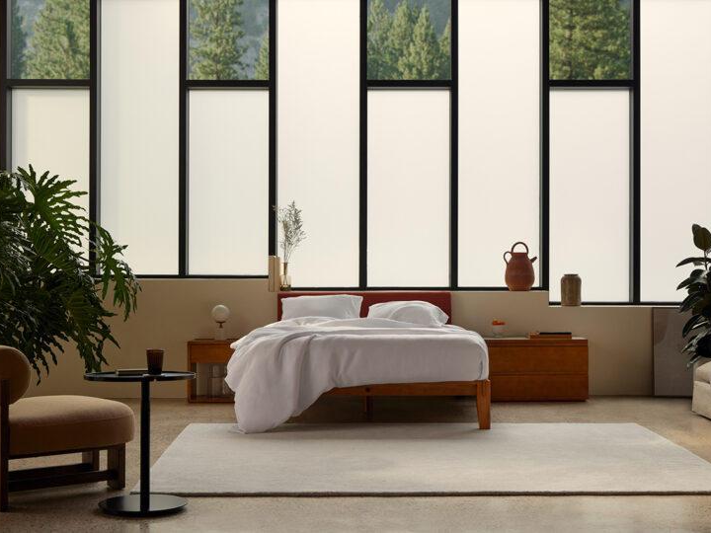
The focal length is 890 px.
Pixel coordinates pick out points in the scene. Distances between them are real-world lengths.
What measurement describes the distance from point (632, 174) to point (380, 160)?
2.19 m

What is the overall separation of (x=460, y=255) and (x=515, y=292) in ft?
1.95

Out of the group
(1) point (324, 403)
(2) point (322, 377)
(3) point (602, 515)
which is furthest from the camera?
(1) point (324, 403)

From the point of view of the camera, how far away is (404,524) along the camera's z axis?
330 centimetres

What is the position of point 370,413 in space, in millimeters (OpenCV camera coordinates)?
(105, 1006, 6105)

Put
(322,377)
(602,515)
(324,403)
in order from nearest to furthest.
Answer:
(602,515)
(322,377)
(324,403)

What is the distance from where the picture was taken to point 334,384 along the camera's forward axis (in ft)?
18.1

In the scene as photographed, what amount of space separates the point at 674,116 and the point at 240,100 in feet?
12.4

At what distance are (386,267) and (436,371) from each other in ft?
7.63

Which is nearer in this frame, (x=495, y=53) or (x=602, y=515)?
(x=602, y=515)

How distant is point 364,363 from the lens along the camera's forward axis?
5500 millimetres

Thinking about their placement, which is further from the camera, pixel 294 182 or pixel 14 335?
pixel 294 182

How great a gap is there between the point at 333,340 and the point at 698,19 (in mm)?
4582

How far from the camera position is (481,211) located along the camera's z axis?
25.3ft

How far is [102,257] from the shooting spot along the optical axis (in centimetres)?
624

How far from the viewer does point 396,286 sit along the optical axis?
303 inches

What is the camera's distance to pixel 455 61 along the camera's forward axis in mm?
7669

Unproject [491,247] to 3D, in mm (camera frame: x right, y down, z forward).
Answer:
(1179, -167, 7703)

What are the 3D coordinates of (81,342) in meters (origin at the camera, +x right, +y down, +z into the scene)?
(-1.86, 0.52, 6.08)

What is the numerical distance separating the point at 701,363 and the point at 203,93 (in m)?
4.61

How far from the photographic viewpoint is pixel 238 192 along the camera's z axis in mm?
7691

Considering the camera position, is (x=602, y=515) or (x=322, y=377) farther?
(x=322, y=377)

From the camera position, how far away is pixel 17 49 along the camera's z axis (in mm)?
7666
